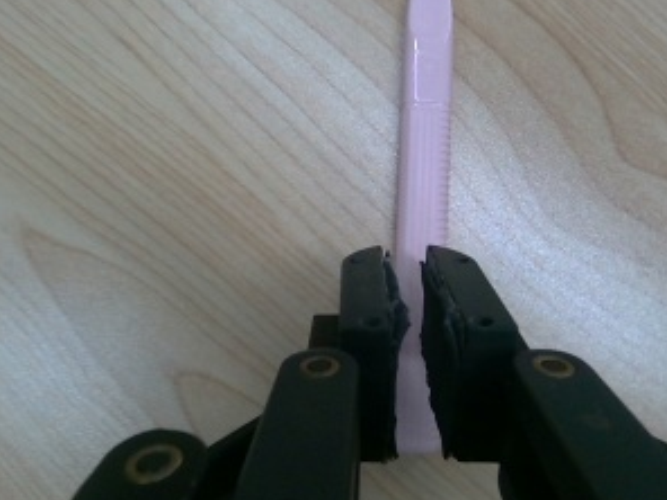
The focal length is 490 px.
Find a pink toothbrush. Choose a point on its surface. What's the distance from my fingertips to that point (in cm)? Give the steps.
Where the fingertips would meet: pixel (400, 287), depth ≈ 11.2 cm
Pink toothbrush: pixel (420, 201), depth ≈ 12.5 cm
Forward = object depth - fingertip depth = 12.5 - 11.2 = 1.3 cm
Right of the fingertips ≈ 0.6 cm
Down from the fingertips ≈ -2.1 cm
Distance = √(forward² + right² + down²) = √(1.3² + 0.6² + (-2.1)²) = 2.5 cm
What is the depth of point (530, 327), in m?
0.125
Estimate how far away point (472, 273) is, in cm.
8.8
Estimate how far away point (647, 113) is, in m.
0.127
